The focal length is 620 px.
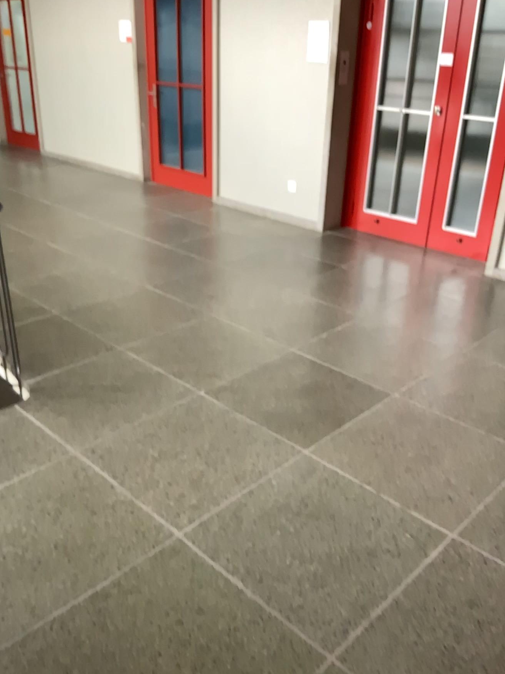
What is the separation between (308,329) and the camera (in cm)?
372

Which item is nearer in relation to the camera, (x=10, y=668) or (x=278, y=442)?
(x=10, y=668)

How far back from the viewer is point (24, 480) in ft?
7.96

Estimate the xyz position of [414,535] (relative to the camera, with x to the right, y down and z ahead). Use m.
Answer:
(0.57, 0.70, 2.19)

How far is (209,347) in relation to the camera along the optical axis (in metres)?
3.47

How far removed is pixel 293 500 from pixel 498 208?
126 inches

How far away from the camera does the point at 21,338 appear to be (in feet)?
11.5

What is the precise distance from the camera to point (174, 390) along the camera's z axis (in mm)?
3047

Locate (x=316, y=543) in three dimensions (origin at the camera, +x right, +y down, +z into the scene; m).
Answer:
(0.22, 0.71, 2.15)

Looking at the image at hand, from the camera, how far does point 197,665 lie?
1723 millimetres

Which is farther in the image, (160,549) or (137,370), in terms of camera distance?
(137,370)

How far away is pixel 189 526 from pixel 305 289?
7.93 feet

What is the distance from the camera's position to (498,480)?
2.48 meters

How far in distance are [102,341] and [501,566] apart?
7.58 ft

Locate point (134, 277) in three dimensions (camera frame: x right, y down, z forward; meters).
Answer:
(-0.84, -0.42, 4.42)

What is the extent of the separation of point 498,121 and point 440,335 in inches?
73.9

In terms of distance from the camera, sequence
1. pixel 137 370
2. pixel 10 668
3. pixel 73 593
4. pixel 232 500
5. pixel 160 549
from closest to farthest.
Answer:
1. pixel 10 668
2. pixel 73 593
3. pixel 160 549
4. pixel 232 500
5. pixel 137 370

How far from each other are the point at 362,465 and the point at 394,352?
1077mm

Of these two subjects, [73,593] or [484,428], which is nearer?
[73,593]

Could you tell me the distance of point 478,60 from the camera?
4724 mm

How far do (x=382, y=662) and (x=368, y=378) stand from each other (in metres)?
1.64

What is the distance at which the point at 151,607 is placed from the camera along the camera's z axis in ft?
6.22

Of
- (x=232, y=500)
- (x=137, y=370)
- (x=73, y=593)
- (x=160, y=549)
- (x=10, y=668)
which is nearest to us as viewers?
(x=10, y=668)
